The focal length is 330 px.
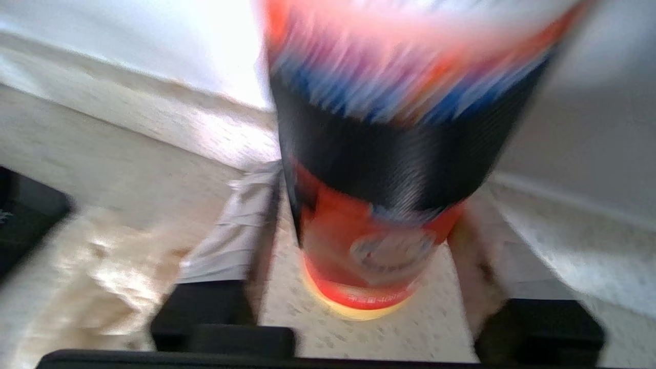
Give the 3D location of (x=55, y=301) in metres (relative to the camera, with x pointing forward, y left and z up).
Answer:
(0.148, 0.123, -0.050)

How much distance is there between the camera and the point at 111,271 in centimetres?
13.9

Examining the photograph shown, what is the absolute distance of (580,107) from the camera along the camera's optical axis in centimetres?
11.3

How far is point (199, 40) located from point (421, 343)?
0.178 metres

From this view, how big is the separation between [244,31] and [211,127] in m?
0.060

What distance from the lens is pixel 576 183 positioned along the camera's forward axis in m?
0.135

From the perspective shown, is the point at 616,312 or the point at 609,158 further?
the point at 616,312

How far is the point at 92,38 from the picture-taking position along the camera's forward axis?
0.189 meters

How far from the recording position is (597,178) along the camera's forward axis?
0.130 metres

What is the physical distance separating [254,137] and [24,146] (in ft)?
0.562

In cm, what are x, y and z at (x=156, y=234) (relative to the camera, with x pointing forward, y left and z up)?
(15.8, 8.2, -2.2)

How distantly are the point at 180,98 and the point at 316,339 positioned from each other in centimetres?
14.6

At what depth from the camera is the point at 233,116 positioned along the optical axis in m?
0.177

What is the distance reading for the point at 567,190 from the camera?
14.0 cm

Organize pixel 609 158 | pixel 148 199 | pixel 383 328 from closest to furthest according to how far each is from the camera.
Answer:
pixel 609 158 → pixel 383 328 → pixel 148 199

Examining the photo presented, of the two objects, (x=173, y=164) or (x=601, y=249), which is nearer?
(x=601, y=249)

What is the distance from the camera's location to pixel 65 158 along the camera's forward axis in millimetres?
217

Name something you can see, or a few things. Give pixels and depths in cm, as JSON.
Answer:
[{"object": "beige paper wad", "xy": [103, 267], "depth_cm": 14.0}]
